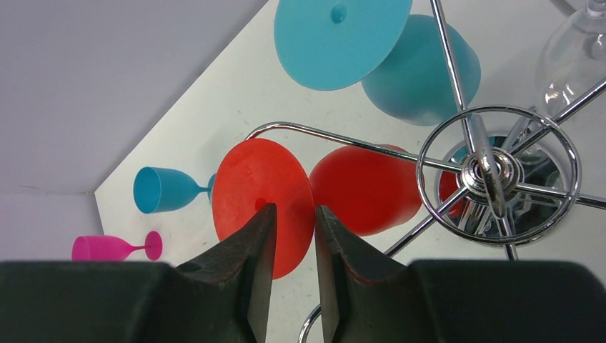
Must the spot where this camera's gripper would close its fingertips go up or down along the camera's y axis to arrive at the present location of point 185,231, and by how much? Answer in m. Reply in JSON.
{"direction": "down", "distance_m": 0.121}

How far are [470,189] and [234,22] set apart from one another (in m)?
0.651

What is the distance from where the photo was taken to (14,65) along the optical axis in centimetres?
53.0

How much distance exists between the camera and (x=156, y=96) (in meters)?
0.744

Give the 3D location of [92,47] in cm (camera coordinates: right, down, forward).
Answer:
(-38.2, -22.7, 56.2)

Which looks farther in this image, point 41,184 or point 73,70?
point 41,184

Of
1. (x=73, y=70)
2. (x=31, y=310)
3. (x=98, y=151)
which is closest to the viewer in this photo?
(x=31, y=310)

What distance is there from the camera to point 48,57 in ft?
1.777

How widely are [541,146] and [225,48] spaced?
61.1 centimetres

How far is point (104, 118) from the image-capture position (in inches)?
28.75

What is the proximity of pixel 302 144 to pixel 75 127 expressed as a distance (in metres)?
0.552

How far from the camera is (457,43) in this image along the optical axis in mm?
214

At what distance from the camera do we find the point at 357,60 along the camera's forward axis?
0.461 feet

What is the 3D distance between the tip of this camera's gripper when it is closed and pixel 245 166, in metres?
0.037

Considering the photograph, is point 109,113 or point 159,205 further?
point 109,113

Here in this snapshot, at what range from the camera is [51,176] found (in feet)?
2.708

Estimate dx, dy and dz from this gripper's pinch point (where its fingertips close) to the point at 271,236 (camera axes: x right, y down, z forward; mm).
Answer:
(-8, 6, -32)

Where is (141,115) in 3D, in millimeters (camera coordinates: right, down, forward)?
(-402, -140, 776)

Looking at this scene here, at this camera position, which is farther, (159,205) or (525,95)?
(159,205)

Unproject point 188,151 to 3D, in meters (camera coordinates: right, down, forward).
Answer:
(-0.267, -0.046, 0.735)

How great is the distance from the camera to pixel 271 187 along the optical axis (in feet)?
0.514

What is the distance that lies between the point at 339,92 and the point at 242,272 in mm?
490

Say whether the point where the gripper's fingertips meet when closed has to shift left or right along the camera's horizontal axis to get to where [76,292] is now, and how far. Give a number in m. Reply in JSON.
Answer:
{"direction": "left", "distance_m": 0.020}

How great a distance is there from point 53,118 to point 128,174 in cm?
24.8

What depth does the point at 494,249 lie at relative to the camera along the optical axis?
38.9cm

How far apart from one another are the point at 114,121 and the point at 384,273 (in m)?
0.840

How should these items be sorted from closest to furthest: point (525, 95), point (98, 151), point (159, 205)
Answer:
point (525, 95) → point (159, 205) → point (98, 151)
